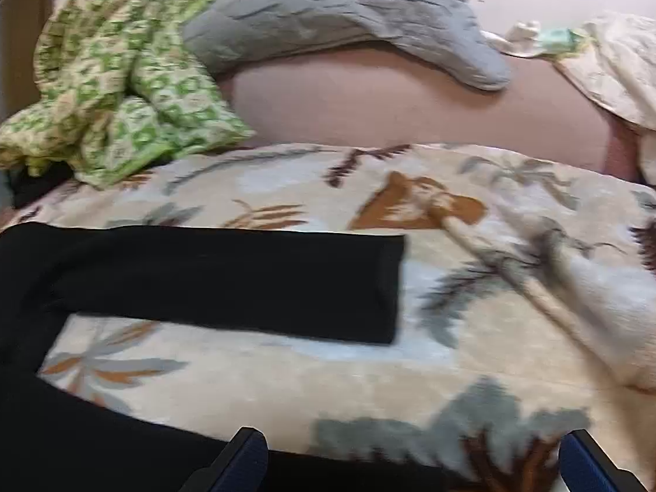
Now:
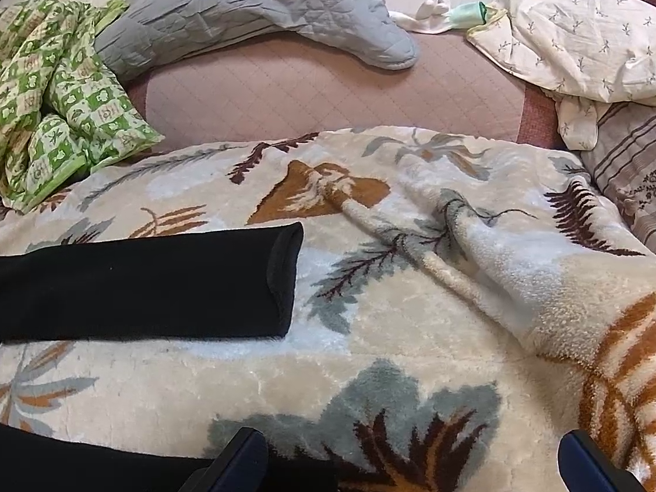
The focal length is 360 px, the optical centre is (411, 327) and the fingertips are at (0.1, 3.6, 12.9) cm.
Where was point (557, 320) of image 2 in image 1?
[651, 356]
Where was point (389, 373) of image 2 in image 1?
[494, 390]
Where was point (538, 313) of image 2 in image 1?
[634, 348]
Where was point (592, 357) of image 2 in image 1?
out of view
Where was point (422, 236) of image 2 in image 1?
[521, 261]
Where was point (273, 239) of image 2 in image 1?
[380, 248]
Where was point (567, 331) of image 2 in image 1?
out of view
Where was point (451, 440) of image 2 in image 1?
[545, 457]
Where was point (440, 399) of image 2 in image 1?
[538, 419]
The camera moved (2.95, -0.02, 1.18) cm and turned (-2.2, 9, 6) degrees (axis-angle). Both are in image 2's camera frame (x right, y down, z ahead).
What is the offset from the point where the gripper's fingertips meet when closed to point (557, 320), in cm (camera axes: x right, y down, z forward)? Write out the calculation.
Same point in image 1: (651, 356)
Lens distortion: too large to triangulate
Depth by eye ≈ 16.3 cm
Right of the camera ≈ 7.0 cm
Down from the camera ≈ -0.3 cm
From the fingertips = (right, down, depth) - fingertips = (7.0, -0.3, 16.3) - (0.1, 3.6, 12.9) = (6.9, -3.9, 3.4) cm
If I closed now, would that point be between the fingertips? no
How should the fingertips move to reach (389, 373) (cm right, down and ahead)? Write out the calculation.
Same point in image 1: (494, 390)
Lens distortion: small
With the camera's turn undone = (494, 390) rotated by (2.2, -9, -6) degrees = (441, 369)
Shift in x = 441 - 389 = 52 px
Pixels from centre = 441 - 411 = 30 px
Depth = (focal length × move right - pixels from centre × move ahead) / shift = (360 × 2.95 - 30 × 1.18) / 52 = (1062 - 35.4) / 52 = 1026.6 / 52 = 19.7 cm
Right of the camera = (x - centre x) × depth / focal length = (389 - 411) × 19.7 / 360 = -1.2 cm
Down from the camera = (y - centre y) × depth / focal length = (373 - 327) × 19.7 / 360 = 2.5 cm
From the fingertips = (right, down, depth) - fingertips = (-1.2, 2.5, 19.7) - (0.1, 3.6, 12.9) = (-1.3, -1.1, 6.8) cm
If I closed now, would that point be between the fingertips? no
